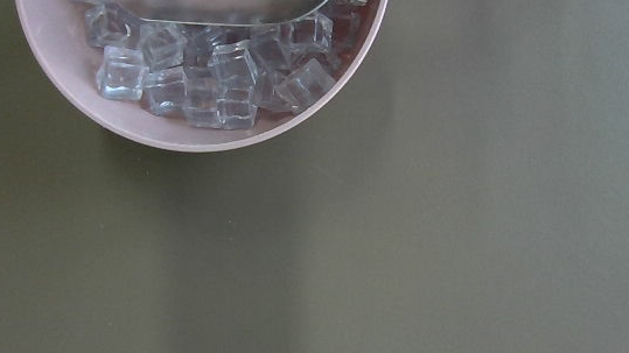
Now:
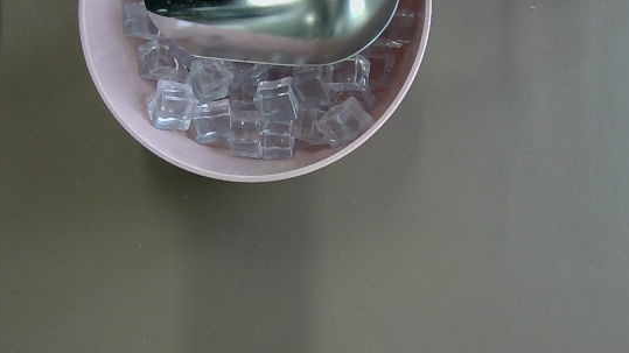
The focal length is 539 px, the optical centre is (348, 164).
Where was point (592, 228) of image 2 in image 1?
[574, 194]
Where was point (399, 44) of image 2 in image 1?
[364, 2]
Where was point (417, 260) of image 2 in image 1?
[392, 232]
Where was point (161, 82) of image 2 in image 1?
[108, 48]
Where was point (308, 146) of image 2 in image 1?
[271, 114]
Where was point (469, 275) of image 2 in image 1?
[447, 246]
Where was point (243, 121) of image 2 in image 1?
[200, 89]
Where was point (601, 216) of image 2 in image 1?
[584, 180]
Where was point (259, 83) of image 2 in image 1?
[215, 47]
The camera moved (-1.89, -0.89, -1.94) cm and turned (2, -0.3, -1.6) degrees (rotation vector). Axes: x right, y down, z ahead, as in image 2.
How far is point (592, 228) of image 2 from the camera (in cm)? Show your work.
Match in image 1: (574, 194)
Lens distortion: small
Without the rotation = (574, 194) rotated by (-2, 0.3, 1.6) degrees = (577, 219)
Shift in x = 577 - 592 = -15 px
Pixels from centre = 577 - 348 = 229 px
Depth = (focal length * move right - pixels from centre * move ahead) / shift = (539 * (-1.89) - 229 * (-1.94)) / (-15) = (-1018.71 - (-444.26)) / (-15) = -574.45 / (-15) = 38.3 cm
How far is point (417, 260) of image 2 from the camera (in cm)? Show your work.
Match in image 1: (392, 232)
Lens distortion: small
Without the rotation = (392, 232) rotated by (-2, 0.3, 1.6) degrees = (393, 252)
Shift in x = 393 - 417 = -24 px
Pixels from centre = 393 - 348 = 45 px
Depth = (focal length * move right - pixels from centre * move ahead) / shift = (539 * (-1.89) - 45 * (-1.94)) / (-24) = (-1018.71 - (-87.3)) / (-24) = -931.41 / (-24) = 38.8 cm
